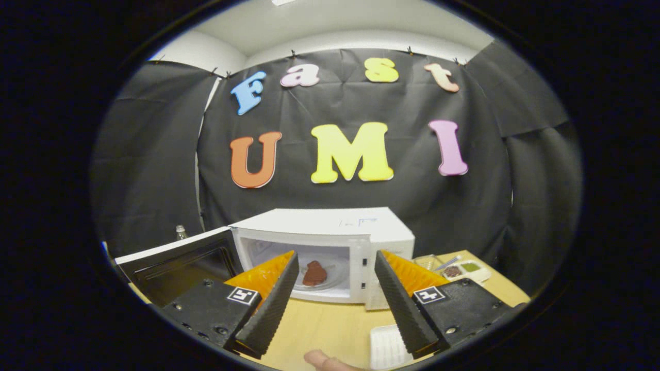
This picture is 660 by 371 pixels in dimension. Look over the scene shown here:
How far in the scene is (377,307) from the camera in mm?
283

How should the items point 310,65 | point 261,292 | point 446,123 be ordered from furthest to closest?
point 310,65, point 446,123, point 261,292

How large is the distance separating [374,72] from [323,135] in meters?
0.538

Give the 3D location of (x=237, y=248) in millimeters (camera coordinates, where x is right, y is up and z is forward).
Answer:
(-233, -169, 341)

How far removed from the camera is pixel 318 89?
709mm

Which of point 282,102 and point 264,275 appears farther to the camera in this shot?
point 282,102

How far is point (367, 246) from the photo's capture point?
0.997 feet

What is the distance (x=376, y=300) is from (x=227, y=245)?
36.8cm

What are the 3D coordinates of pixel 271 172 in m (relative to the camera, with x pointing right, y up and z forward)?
(-0.270, 0.087, 0.715)

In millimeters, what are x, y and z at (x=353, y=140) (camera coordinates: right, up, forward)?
(99, 246, 699)

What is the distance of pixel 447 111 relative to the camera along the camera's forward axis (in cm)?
59.9

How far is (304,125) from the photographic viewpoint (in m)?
0.723

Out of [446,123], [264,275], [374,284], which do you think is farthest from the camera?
[446,123]

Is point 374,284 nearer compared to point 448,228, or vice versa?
point 374,284

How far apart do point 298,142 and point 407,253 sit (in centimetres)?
66.1

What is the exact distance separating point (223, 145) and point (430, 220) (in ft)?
3.566

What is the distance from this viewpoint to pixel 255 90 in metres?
0.692

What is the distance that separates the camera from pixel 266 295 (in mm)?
75

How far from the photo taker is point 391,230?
327 millimetres

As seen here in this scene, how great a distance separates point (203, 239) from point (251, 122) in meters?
0.692

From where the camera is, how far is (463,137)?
582 millimetres

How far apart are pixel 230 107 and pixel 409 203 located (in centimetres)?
107.4

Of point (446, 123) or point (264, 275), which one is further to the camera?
point (446, 123)
